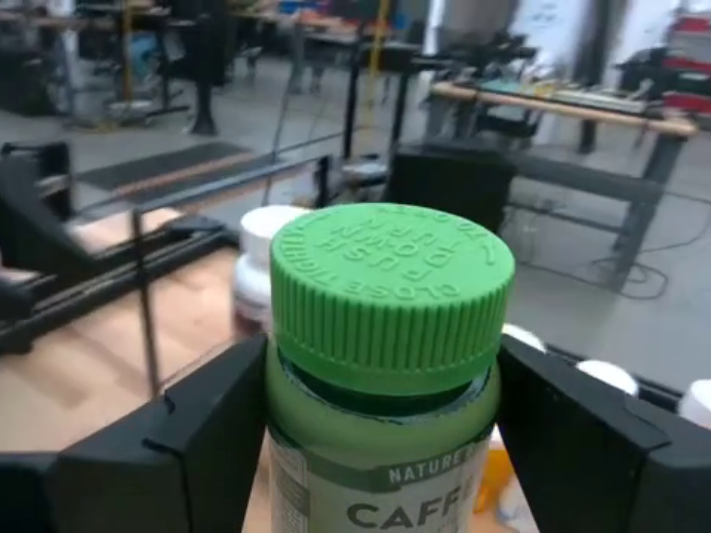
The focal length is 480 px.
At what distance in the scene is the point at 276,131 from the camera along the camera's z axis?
14.084 feet

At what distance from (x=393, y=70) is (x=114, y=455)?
3149mm

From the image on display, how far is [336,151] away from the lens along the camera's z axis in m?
3.813

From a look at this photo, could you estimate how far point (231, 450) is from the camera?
2.99 inches

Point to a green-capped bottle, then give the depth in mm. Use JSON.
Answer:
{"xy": [385, 356], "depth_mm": 77}

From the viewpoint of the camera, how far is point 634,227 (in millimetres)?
2630

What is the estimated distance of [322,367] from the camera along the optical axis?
8.1cm

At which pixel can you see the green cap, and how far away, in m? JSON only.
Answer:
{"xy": [390, 289], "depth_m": 0.077}

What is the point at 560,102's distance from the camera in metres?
2.512

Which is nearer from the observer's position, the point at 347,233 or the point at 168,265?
the point at 347,233

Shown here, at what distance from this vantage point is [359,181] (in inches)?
121.73

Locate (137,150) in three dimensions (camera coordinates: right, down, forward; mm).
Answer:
(-1642, -873, 3541)

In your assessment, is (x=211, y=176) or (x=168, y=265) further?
(x=211, y=176)

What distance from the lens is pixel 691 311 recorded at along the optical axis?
2388 millimetres

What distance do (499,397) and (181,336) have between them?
16.36 inches

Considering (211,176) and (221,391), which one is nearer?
(221,391)

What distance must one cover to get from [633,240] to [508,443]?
295.6 cm

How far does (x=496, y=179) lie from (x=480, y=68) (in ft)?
3.007

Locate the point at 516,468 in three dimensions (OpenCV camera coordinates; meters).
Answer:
(0.031, 0.039, 0.092)
